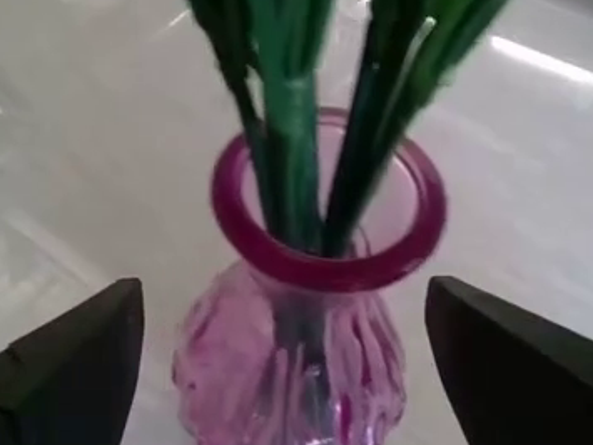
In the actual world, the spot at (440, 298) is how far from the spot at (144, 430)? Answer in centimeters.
12.0

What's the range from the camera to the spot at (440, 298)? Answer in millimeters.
107

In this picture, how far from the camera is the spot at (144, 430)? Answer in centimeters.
17.8

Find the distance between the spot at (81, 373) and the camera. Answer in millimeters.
63

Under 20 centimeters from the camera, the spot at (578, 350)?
yes

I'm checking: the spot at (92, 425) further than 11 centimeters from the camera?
no

